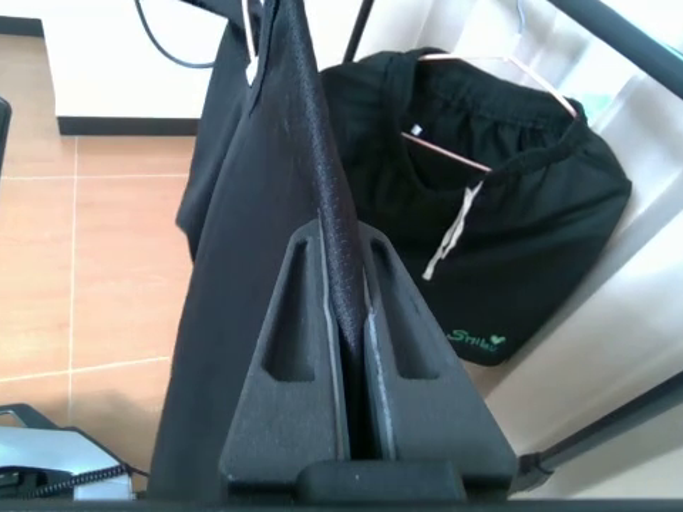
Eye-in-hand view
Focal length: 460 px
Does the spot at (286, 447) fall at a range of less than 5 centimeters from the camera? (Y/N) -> N
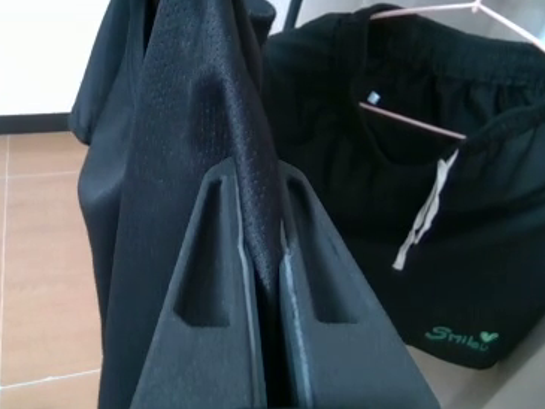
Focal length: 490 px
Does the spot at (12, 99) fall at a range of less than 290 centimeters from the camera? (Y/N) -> Y
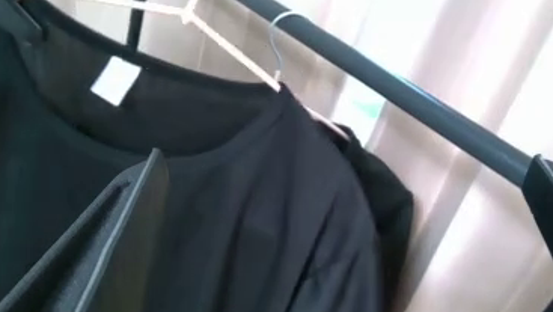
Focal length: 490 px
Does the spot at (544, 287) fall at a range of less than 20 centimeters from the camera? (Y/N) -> N
